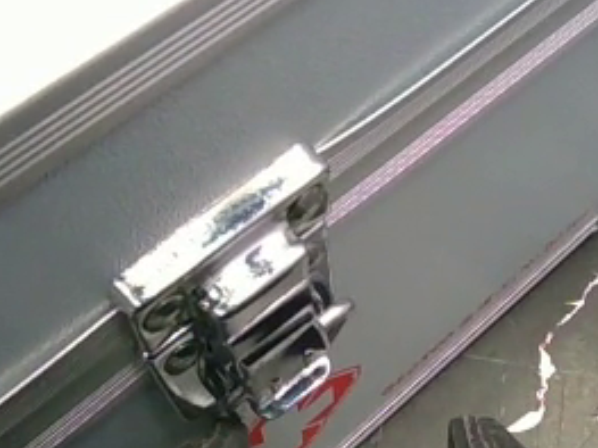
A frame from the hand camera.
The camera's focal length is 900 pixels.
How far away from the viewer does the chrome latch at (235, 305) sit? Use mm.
106 mm
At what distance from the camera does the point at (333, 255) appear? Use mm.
136 mm
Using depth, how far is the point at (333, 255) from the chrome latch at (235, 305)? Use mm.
33 mm
